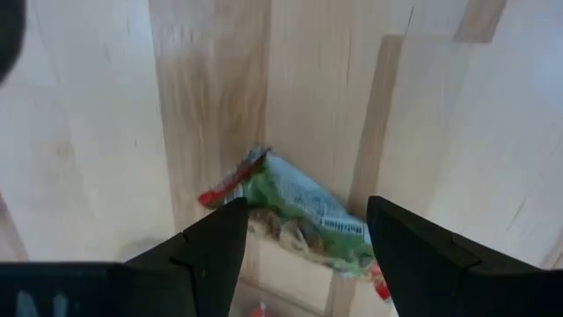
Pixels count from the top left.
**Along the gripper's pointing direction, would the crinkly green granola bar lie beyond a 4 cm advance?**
No.

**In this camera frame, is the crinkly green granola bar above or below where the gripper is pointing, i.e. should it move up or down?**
down

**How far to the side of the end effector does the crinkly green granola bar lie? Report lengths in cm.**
0.3 left

